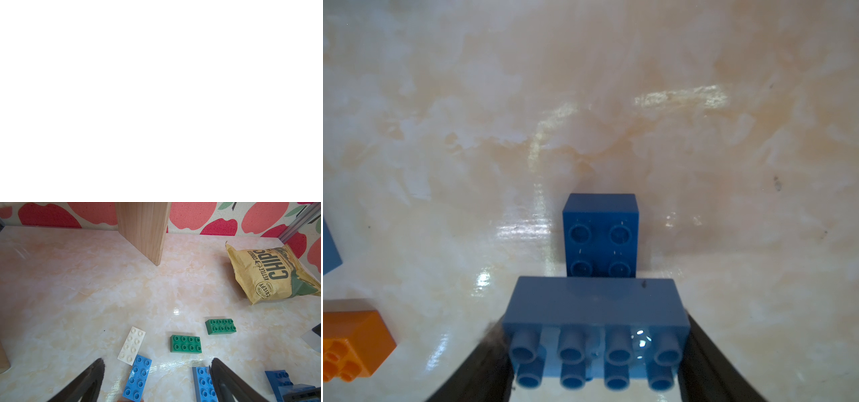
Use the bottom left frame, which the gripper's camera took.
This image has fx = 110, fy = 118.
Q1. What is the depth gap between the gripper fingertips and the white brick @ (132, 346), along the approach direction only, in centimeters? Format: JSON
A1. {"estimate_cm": 10}

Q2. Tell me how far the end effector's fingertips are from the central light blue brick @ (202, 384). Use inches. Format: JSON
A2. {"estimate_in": 7}

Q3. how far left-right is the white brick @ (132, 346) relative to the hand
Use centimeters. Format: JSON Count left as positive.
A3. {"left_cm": 5}

